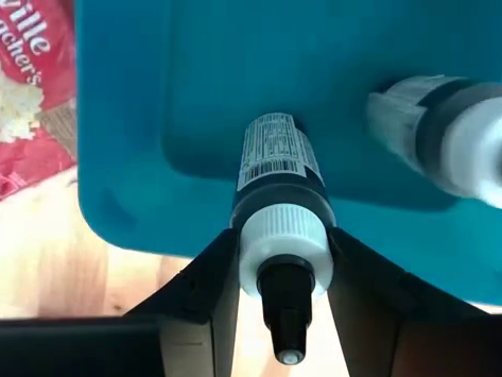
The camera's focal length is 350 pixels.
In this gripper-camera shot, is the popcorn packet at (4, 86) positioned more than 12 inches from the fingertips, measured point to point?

No.

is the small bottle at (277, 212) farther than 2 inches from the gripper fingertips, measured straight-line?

No.

